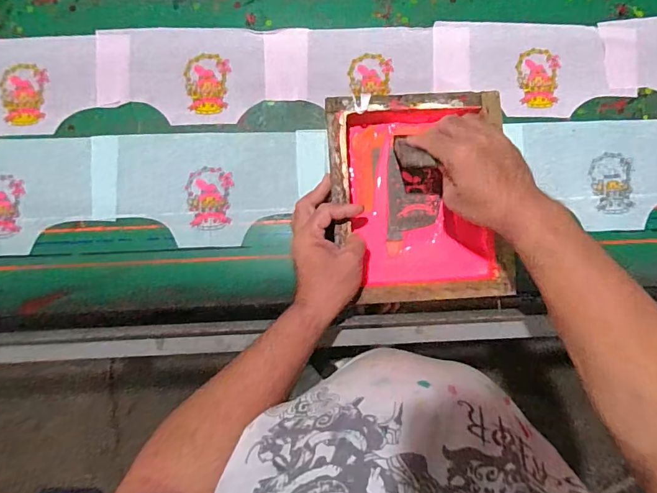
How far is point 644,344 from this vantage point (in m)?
0.35

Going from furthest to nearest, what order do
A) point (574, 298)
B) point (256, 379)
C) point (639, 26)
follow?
point (639, 26)
point (256, 379)
point (574, 298)

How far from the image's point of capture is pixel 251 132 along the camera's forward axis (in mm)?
591

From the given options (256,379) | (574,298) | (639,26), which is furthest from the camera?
(639,26)

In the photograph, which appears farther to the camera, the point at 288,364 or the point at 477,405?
the point at 288,364

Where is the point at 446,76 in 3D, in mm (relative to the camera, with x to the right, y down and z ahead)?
(165, -237, 578)

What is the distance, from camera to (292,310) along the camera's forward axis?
496 millimetres

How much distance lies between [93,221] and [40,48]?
0.804ft

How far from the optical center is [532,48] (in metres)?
0.58

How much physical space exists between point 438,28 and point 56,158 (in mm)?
547

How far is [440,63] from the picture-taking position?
0.58 m

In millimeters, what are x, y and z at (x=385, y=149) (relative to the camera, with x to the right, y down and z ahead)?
(80, -134, 586)

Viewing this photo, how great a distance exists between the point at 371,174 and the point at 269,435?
33.9cm

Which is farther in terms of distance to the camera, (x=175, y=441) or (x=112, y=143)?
(x=112, y=143)

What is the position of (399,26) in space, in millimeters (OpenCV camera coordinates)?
(100, -308, 580)

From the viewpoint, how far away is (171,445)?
1.371 ft

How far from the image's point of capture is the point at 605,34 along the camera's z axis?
1.860 ft

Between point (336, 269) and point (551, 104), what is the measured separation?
1.253 ft

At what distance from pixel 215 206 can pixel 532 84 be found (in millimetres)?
469

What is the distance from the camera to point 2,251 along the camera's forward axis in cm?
60.2

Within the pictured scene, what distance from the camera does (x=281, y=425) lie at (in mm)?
419

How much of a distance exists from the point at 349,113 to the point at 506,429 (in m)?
0.39
